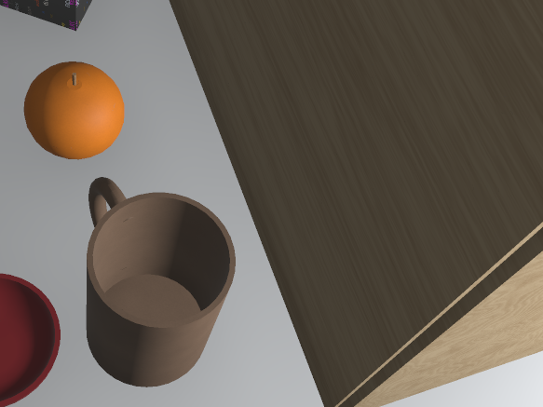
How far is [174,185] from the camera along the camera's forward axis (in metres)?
0.542

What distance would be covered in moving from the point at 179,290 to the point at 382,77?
22.6cm

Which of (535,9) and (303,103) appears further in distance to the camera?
(303,103)

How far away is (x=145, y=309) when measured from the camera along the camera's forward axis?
491mm

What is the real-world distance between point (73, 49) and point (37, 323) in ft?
0.707

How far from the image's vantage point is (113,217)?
406mm

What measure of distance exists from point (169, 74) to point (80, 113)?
112 millimetres

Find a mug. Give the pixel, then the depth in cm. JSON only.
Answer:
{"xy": [153, 281], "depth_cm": 50.1}

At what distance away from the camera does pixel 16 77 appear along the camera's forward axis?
1.826ft

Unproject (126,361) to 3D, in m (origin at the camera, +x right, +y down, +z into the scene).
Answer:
(-0.081, 0.088, 0.435)

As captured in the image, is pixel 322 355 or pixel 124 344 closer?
pixel 124 344

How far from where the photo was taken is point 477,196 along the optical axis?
0.290 metres

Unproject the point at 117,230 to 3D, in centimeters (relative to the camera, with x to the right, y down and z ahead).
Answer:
(-8.4, 1.5, 42.7)

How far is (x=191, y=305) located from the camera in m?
0.499

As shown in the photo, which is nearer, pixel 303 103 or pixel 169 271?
pixel 303 103

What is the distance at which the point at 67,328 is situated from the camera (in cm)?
48.0

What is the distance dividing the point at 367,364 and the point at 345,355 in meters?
0.027

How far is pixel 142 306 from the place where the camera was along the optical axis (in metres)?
0.492
